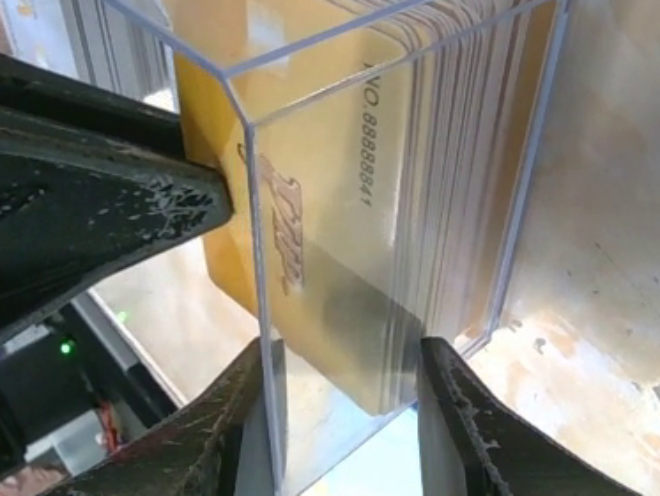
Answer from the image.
> What is the distance between the camera and point (508, 360)?
Approx. 0.173m.
> How much distance lies between point (153, 229) and point (600, 147), point to point?
Approx. 0.080m.
> From where this photo was taken, how far away is point (372, 197)?
Approx. 0.116m.
> Depth to point (34, 346), please.
Approx. 0.523m.
> How much more distant than point (492, 452) is point (422, 383)?
Approx. 0.043m.
> Can you measure point (422, 383) to point (34, 346)?
Approx. 0.447m.
> Compute the depth of point (153, 229) in camera coordinates.
Approx. 0.142m.
> What's the 3D distance point (492, 452) to point (508, 360)?
Approx. 0.087m.
